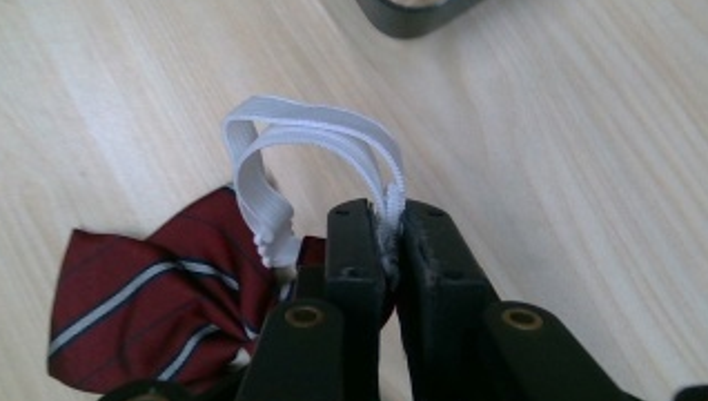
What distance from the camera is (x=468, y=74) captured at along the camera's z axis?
19.9 cm

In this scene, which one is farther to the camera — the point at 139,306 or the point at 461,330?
the point at 139,306

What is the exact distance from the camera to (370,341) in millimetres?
76

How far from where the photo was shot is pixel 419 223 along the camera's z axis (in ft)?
0.311

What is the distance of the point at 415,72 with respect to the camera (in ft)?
0.654

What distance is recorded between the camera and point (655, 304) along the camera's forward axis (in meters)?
0.196

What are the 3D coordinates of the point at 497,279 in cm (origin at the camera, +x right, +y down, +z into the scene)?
(5.7, 3.2, 19.6)

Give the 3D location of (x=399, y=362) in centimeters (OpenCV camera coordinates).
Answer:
(1.8, 6.5, 19.5)

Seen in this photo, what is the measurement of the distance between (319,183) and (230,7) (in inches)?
3.25

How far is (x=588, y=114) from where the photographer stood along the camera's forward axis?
199 mm

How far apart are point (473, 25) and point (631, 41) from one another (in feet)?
0.210

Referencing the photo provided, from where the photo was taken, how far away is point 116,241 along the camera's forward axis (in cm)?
18.9

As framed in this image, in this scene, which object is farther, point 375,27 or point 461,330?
point 375,27

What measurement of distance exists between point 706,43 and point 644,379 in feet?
0.450

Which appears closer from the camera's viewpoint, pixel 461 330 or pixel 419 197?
pixel 461 330

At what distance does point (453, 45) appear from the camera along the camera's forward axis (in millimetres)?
200

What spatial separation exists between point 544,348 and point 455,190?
0.136 metres

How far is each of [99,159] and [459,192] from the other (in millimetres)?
150

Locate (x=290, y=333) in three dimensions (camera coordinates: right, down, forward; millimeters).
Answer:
(-9, 18, 67)

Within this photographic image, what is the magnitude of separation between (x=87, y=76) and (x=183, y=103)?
1.69 inches

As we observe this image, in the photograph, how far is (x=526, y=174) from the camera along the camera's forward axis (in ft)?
0.648
